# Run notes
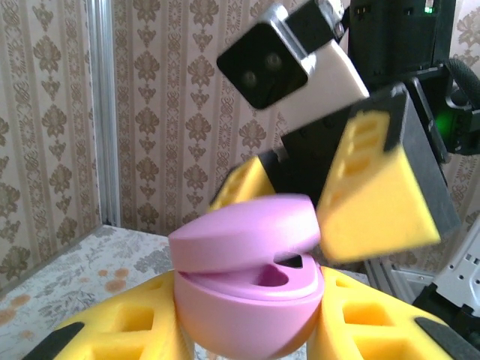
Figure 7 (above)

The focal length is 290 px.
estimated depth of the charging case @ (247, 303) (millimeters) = 60
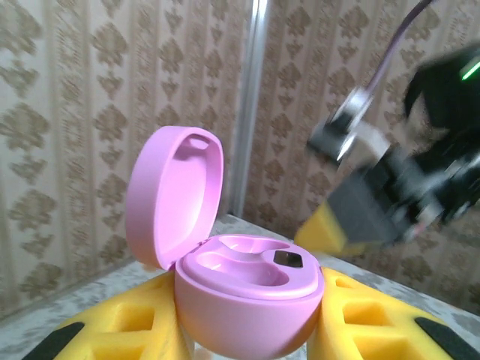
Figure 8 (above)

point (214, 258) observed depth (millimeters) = 83
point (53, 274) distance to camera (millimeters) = 530
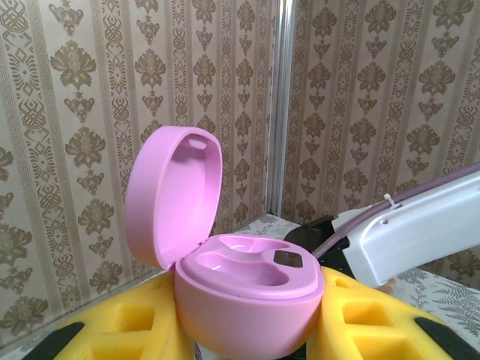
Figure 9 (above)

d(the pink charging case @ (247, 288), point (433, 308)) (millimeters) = 662
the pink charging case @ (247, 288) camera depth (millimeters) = 62
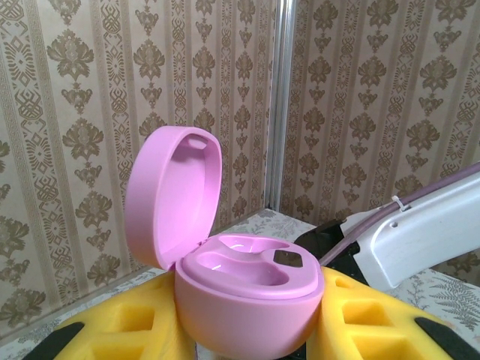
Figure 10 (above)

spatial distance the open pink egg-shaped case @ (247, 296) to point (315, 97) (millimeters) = 831
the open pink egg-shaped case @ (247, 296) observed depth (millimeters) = 64
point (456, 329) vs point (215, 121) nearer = point (456, 329)
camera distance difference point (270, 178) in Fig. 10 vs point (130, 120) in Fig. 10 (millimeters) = 405
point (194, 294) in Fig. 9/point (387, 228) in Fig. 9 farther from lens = point (387, 228) in Fig. 9
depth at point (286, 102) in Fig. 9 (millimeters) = 883
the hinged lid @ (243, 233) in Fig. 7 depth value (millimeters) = 61
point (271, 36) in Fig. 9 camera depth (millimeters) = 820
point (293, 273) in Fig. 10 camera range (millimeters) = 74
